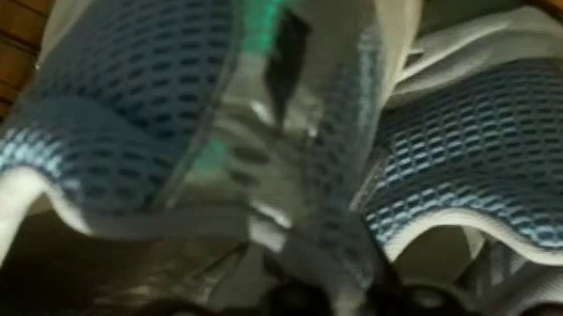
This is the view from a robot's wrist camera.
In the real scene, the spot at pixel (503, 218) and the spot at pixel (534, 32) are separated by 70 mm, point to point.
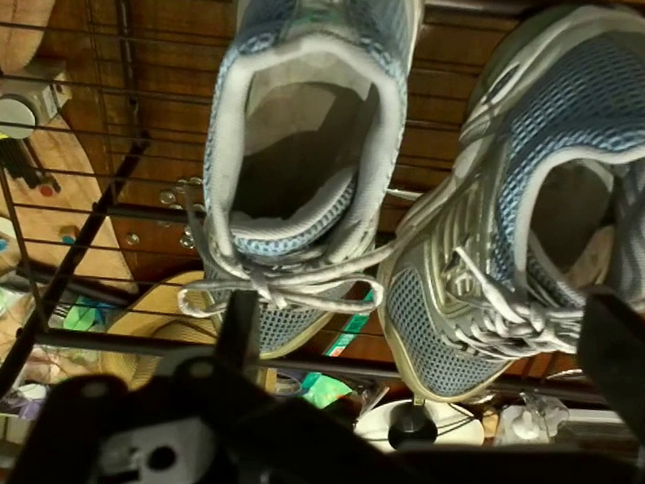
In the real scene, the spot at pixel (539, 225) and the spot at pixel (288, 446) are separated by 266 mm, point to point.
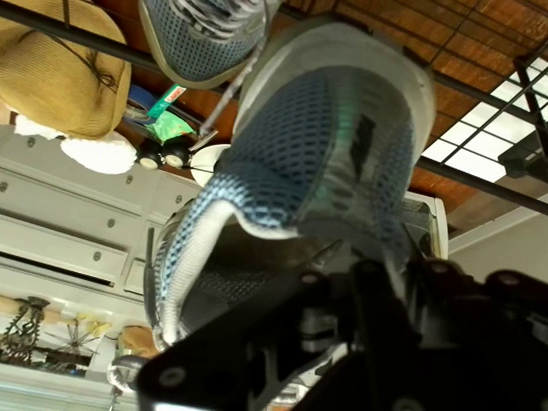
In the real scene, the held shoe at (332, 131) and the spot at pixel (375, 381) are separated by 89 mm, point to point.
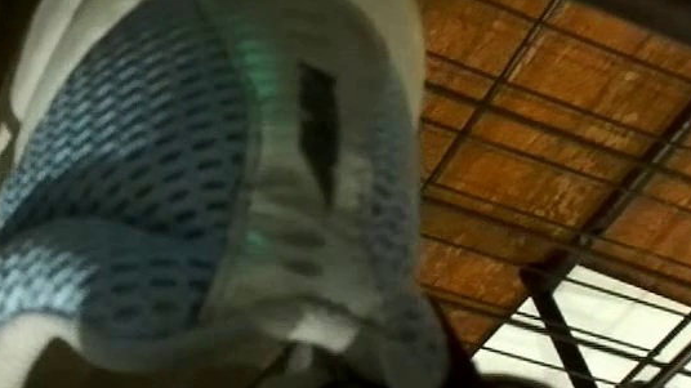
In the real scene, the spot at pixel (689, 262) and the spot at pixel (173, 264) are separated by 672 mm, point to point.
